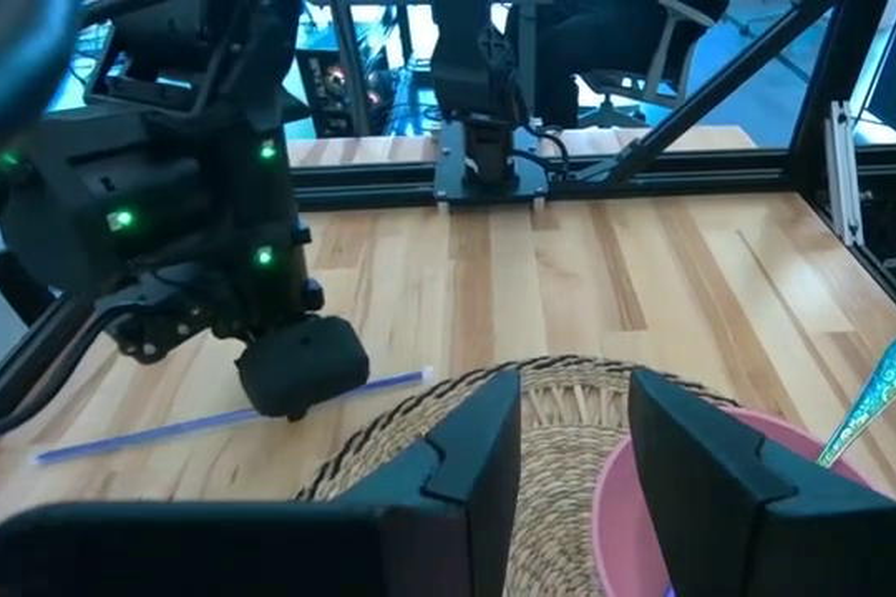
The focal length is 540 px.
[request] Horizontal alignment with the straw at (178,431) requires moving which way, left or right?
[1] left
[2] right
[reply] [1]
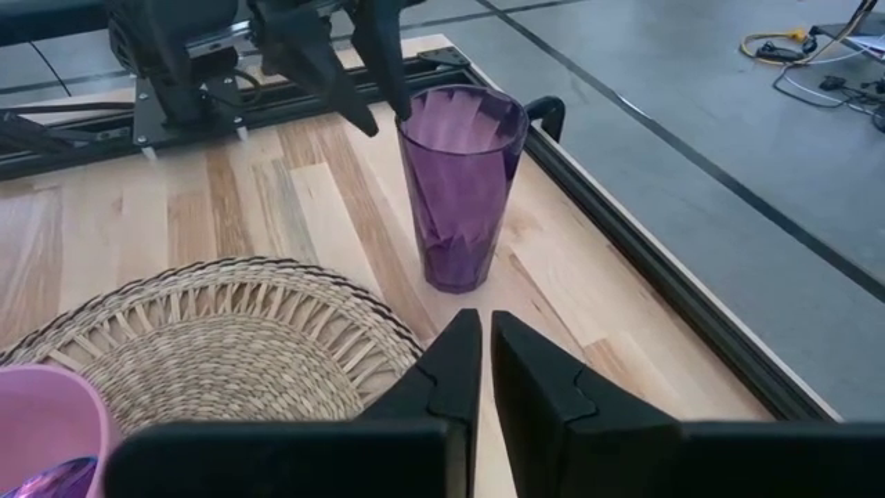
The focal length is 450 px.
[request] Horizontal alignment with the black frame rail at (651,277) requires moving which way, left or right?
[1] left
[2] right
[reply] [2]
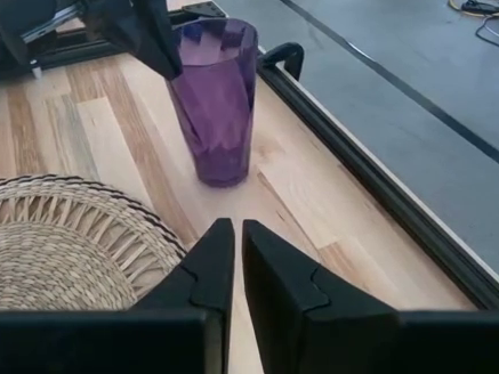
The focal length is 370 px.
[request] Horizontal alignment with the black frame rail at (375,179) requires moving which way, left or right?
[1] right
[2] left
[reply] [1]
